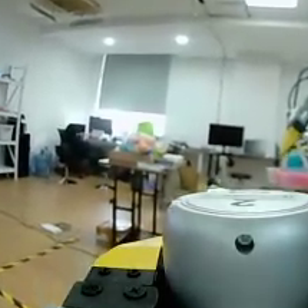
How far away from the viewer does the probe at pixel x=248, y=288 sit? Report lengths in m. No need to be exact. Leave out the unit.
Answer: 0.07
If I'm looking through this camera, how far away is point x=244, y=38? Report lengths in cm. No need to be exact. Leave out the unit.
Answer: 411
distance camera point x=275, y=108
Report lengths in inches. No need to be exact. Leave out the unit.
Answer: 173
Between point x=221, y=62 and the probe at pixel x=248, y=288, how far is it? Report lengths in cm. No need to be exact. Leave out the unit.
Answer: 503
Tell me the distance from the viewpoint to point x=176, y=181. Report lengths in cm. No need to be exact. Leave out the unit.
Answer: 373
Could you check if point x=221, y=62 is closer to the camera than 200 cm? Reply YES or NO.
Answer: NO
